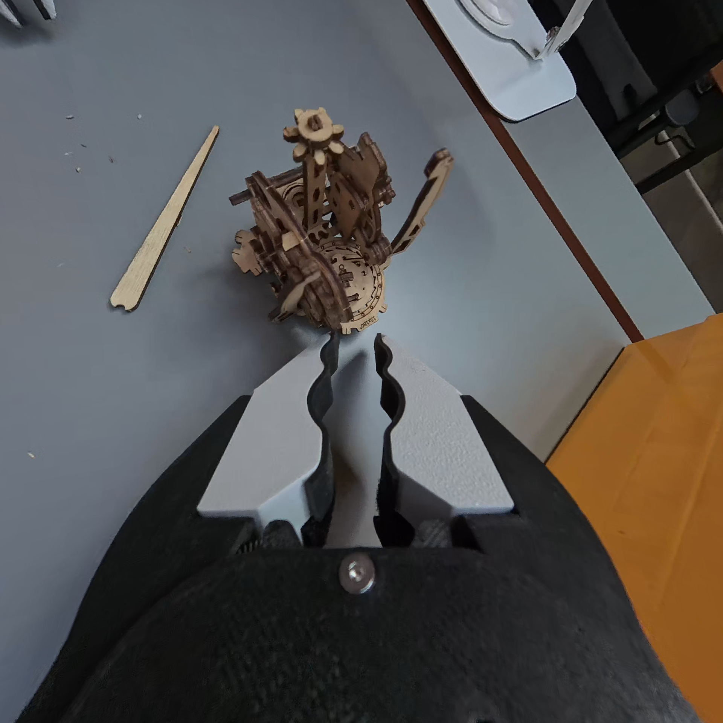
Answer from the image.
What's the range from the camera to the tapered pale wooden strip at 164,227?
1: 67 mm
2: 132 mm
Answer: 2
Figure out the depth difference between pixel 262,364 and the closer pixel 232,509
1: 110 mm
2: 228 mm
3: 158 mm
4: 77 mm
Answer: 4
From the camera's viewpoint, is pixel 427,327 closer in than pixel 678,313?
1: Yes
2: No
Answer: 1
Need depth of pixel 205,61 from the camera.
1: 161 mm
2: 319 mm
Answer: 1
What's the distance from my viewpoint to pixel 89,407?
1: 57 mm
2: 112 mm
3: 29 mm
Answer: 2
I need to know: is pixel 467,433 over 100 mm from the camera?
1: No
2: Yes
Answer: 1
